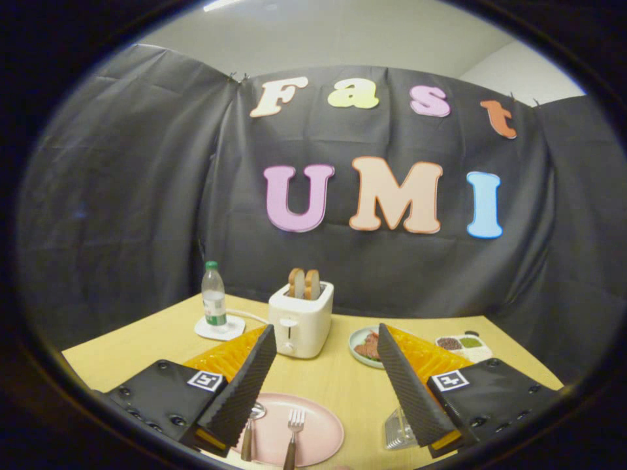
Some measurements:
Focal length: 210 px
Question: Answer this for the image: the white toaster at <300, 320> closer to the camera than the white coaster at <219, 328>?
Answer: Yes

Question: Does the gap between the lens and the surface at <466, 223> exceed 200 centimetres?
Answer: No

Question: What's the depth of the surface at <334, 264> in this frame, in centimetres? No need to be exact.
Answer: Approx. 81 centimetres

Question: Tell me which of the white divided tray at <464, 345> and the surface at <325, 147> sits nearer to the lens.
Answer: The white divided tray at <464, 345>

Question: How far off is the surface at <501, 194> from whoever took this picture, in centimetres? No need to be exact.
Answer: Approx. 62 centimetres

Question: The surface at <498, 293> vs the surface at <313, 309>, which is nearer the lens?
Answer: The surface at <313, 309>

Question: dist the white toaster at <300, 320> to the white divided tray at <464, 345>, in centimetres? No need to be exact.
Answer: Approx. 47 centimetres

